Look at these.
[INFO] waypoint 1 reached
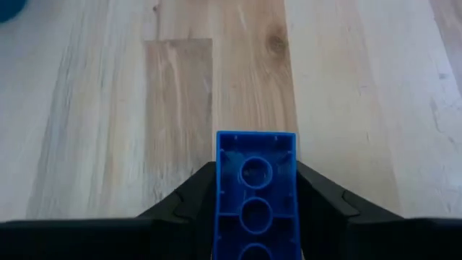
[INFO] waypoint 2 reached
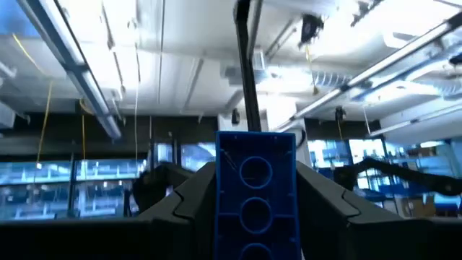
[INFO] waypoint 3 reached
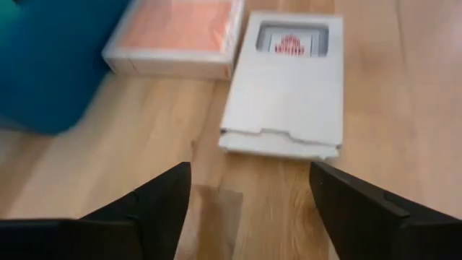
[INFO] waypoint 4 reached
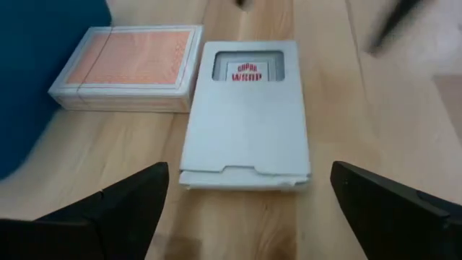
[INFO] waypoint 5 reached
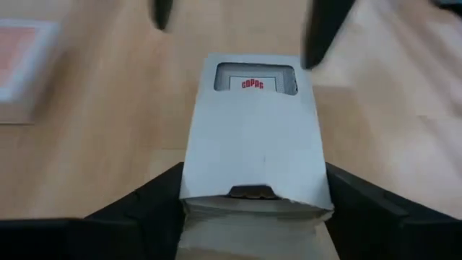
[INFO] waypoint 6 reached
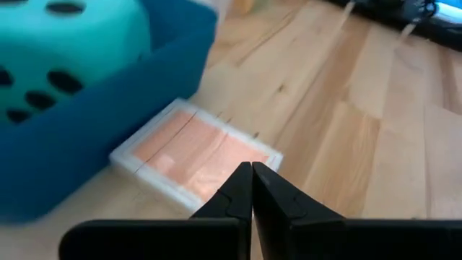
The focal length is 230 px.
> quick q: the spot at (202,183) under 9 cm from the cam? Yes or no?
No.
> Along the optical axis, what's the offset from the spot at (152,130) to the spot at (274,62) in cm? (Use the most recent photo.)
12.0 cm.
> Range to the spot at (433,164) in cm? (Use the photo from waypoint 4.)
12.0 cm.
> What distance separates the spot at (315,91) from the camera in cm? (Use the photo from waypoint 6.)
25.0 cm.
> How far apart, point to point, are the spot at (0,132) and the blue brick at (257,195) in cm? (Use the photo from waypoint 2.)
574.6 cm.
